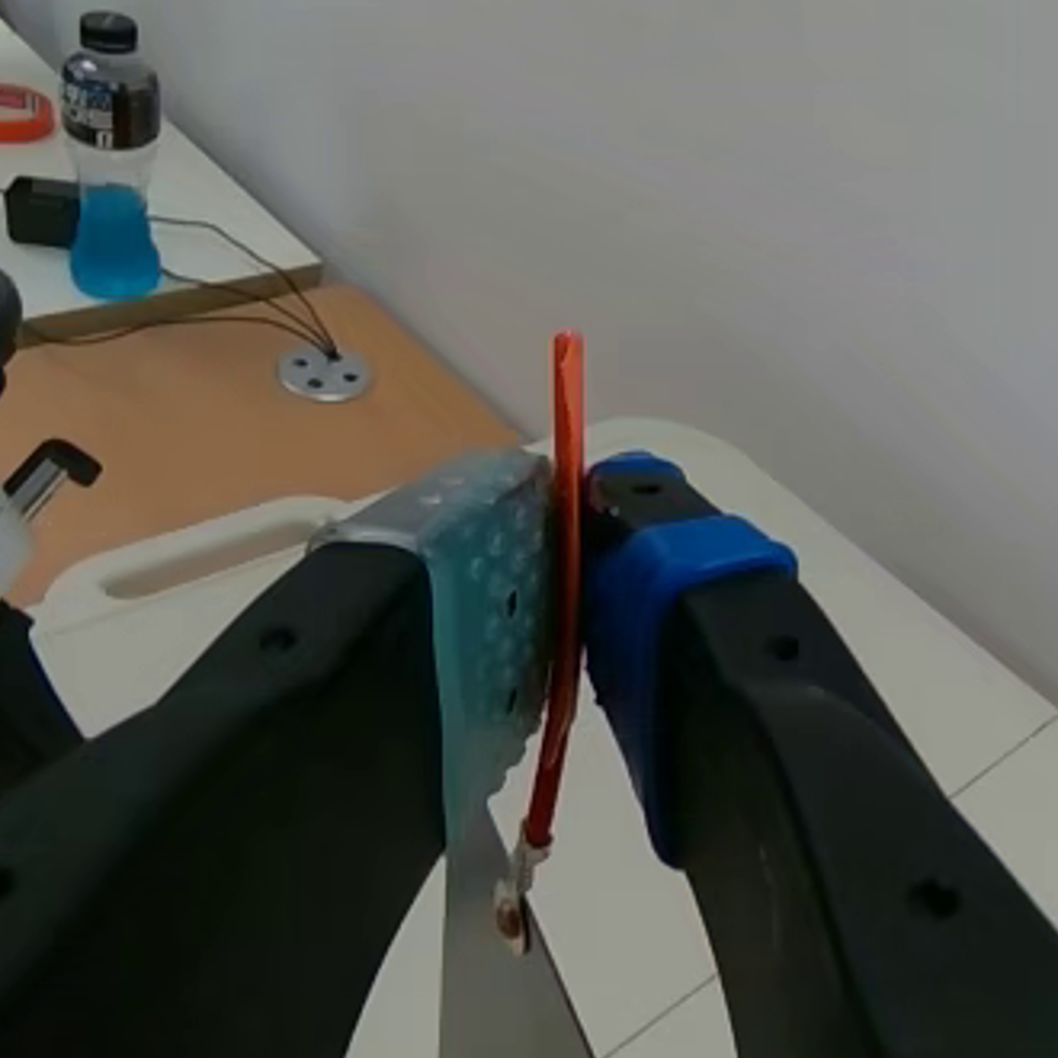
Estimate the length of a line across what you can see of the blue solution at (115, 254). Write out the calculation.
Physical size: about 9.0 cm
Edges: (115, 187), (115, 299)
Size in the image = 299 - 187 = 112 px
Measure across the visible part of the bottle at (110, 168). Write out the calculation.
Physical size: about 22.6 cm
Edges: (110, 14), (110, 299)
Size in the image = 299 - 14 = 285 px
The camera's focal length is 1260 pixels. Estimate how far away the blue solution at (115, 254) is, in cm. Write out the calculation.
Depth = focal length * physical size / size in the image = 1260 * 9.0 / 112 = 101.2 cm
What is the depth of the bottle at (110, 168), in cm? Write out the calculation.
Depth = focal length * physical size / size in the image = 1260 * 22.6 / 285 = 99.9 cm
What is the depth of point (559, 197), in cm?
91.0
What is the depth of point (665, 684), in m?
0.11
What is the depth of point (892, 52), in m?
0.68
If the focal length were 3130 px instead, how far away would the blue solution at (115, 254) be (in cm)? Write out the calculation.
Depth = focal length * physical size / size in the image = 3130 * 9.0 / 112 = 251.5 cm
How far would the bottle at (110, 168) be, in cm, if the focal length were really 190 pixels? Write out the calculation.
Depth = focal length * physical size / size in the image = 190 * 22.6 / 285 = 15.1 cm
